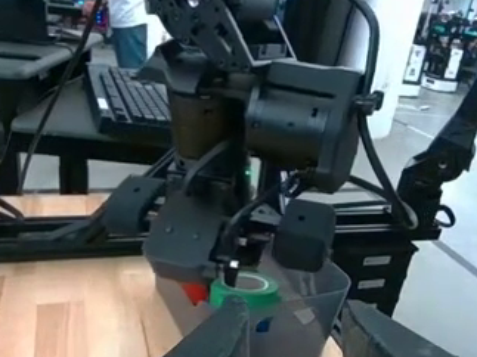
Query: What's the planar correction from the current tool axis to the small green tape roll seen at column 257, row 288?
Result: 0.8 centimeters left, 12.6 centimeters down.
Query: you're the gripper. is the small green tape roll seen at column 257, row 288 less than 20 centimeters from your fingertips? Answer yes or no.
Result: No.
